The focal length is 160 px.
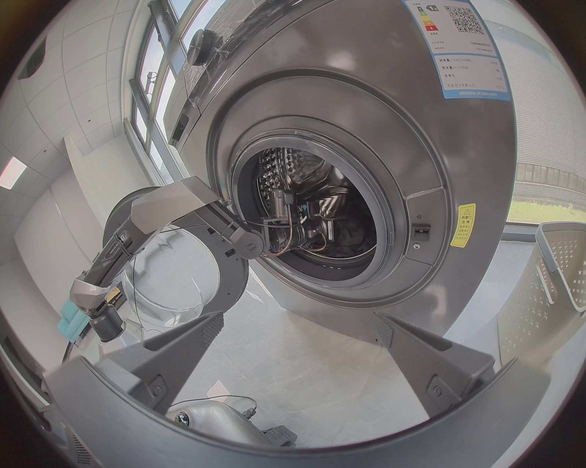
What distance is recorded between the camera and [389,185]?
0.148m

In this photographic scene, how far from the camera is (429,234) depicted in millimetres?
147

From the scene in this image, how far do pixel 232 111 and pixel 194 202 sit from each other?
0.481 feet

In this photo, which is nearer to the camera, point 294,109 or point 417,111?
point 417,111

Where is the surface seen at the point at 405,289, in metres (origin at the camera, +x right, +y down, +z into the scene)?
(0.180, 0.090, 0.218)

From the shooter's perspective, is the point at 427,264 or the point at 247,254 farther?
the point at 247,254

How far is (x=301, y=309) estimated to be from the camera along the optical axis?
549 mm

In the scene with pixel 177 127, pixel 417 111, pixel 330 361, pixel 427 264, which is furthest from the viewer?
pixel 330 361

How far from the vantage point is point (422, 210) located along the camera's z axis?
13.9 centimetres

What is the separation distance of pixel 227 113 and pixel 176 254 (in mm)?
326

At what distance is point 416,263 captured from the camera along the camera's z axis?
0.180 metres

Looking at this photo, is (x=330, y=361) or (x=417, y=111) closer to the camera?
(x=417, y=111)

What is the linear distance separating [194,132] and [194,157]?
6.8cm

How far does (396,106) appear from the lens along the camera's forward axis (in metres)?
0.094

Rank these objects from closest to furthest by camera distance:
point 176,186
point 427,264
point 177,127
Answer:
point 427,264
point 176,186
point 177,127

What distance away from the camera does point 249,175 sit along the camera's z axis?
11.69 inches

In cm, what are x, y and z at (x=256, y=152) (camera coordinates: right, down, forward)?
(-5.3, -11.8, 21.1)

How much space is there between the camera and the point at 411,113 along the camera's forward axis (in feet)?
0.298

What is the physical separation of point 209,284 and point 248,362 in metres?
0.392

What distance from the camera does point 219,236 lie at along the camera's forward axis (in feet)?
1.201

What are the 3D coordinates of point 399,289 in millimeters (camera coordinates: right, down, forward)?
(175, 93, 225)

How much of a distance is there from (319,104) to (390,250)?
19.4 centimetres

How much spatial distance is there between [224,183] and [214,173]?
30 mm
